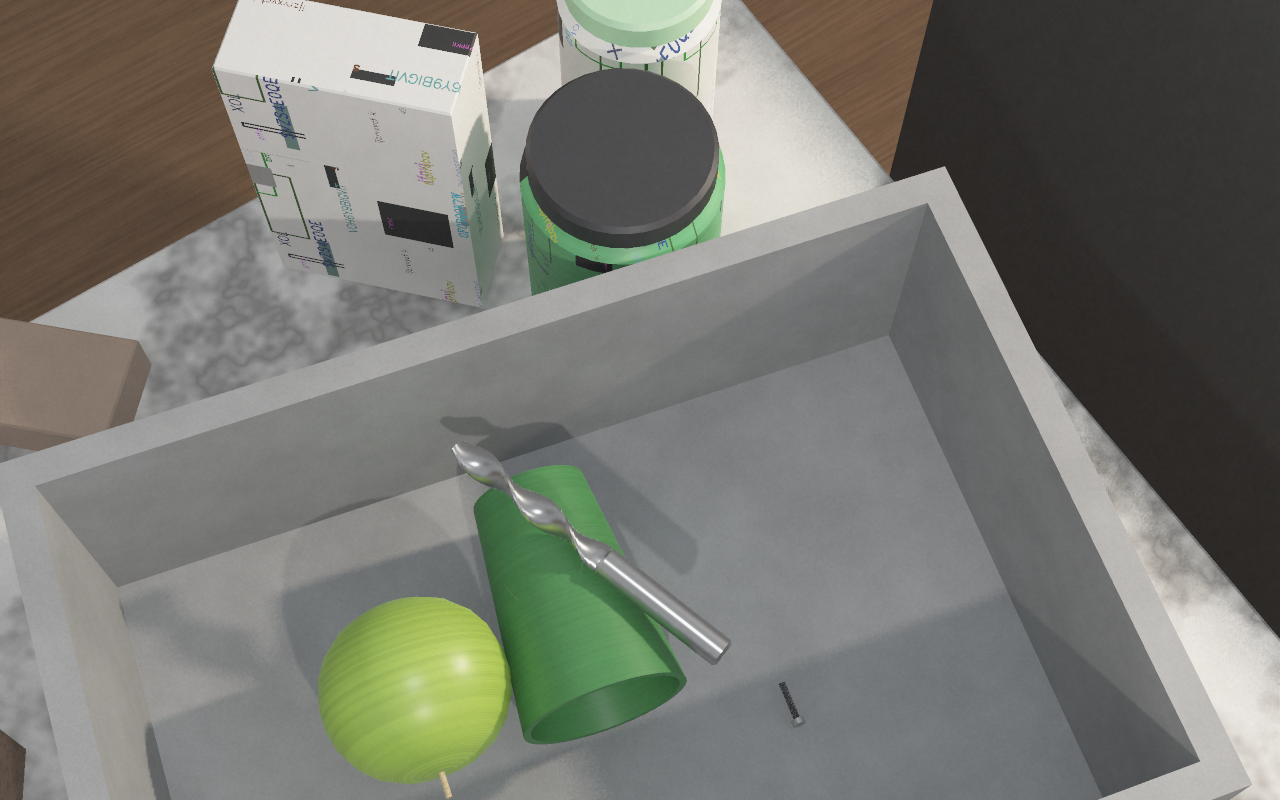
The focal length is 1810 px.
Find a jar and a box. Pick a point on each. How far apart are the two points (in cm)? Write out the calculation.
Jar: pixel (617, 176), depth ≈ 69.5 cm
Box: pixel (366, 144), depth ≈ 71.4 cm
Gap in the image plane ≈ 10.0 cm
Depth gap = 71.4 − 69.5 = 1.9 cm
Distance = √(gap in the image plane² + depth gap²) = √(10.0² + 1.9²) = 10.2 cm
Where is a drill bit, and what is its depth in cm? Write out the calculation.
Position in the image: (599, 557)
Edge pixels: (456, 445), (723, 654)
Size in pixels = √((723 − 456)² + (654 − 445)²) = 339 px
Actual size ≈ 13.2 cm
Depth = focal length × actual size ÷ size in pixels = 1810 × 13.2 ÷ 339 = 70.5 cm
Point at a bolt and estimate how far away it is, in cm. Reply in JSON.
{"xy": [791, 706], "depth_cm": 74.3}
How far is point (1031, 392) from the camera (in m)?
0.68
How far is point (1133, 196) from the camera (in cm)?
105.3
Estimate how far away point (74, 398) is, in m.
0.78
